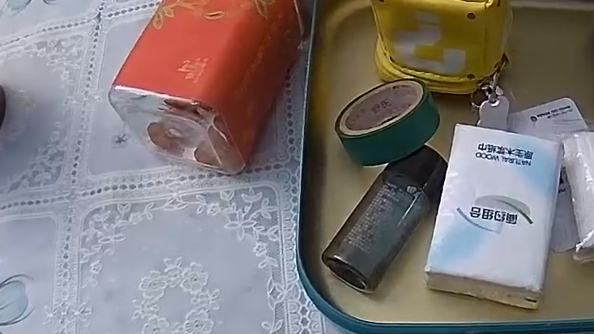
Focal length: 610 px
(1) open gripper how much for the green tape roll located at 391,119?
1: 0.20 metres 2: 0.05 metres 3: 0.10 metres
Solution: 2: 0.05 metres
(2) Report the depth value at the green tape roll located at 391,119.
1: 0.52 metres 2: 0.28 metres
Solution: 2: 0.28 metres
